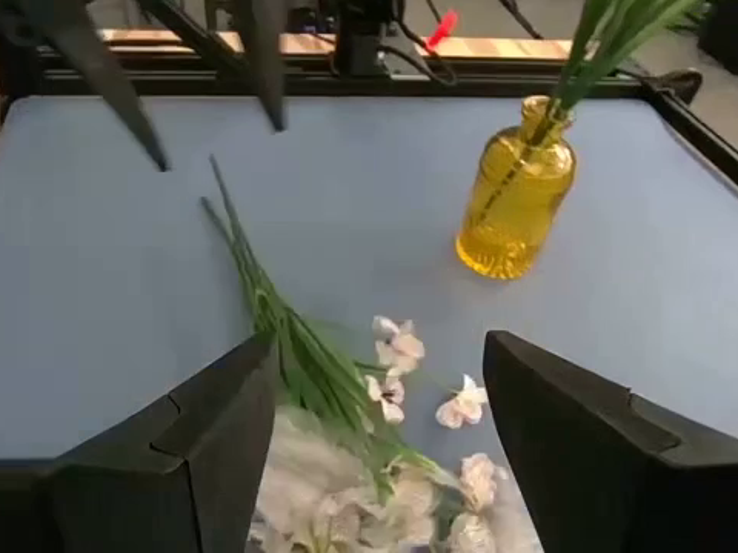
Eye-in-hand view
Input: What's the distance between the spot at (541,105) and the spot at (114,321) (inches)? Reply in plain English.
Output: Just about 12.2in.
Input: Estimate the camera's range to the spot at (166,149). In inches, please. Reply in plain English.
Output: I'd say 18.4in.
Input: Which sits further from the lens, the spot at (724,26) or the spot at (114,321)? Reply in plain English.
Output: The spot at (724,26), by depth.
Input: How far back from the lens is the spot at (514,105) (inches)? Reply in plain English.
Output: It's roughly 23.7in from the lens.
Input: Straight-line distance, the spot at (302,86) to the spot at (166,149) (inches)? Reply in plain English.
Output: Approximately 7.1in.
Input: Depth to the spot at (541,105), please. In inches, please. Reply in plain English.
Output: 12.5in, roughly.
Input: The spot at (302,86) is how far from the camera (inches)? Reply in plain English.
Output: 22.2in, roughly.
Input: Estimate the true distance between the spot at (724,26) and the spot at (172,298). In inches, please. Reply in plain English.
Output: The distance is about 143.5in.
